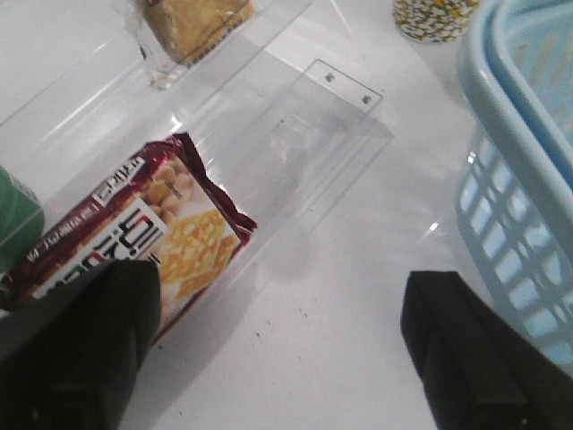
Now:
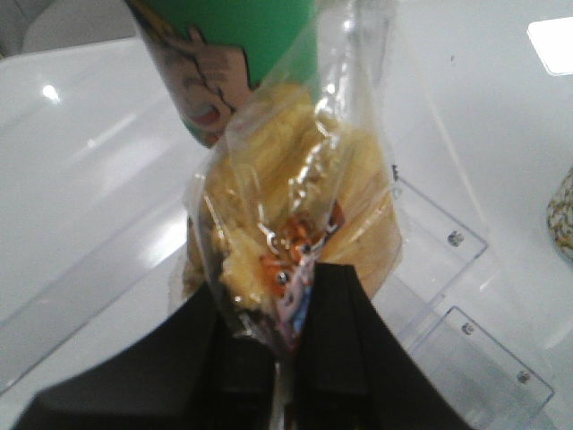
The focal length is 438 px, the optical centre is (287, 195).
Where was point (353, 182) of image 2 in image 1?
out of view
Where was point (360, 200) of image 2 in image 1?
out of view
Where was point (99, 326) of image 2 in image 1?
[56, 123]
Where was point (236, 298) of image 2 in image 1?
out of view
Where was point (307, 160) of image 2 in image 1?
out of view
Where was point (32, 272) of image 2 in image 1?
out of view
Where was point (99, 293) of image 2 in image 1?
[53, 103]
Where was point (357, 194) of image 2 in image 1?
out of view
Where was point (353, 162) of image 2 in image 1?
out of view
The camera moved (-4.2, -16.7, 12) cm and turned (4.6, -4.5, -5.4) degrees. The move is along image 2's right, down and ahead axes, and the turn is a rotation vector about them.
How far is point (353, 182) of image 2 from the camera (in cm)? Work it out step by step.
In image 1: out of view, so can't triangulate
Depth by eye ~ 12.5 cm
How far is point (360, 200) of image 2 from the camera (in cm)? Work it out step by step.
In image 1: out of view, so can't triangulate
Depth by eye ~ 12.8 cm
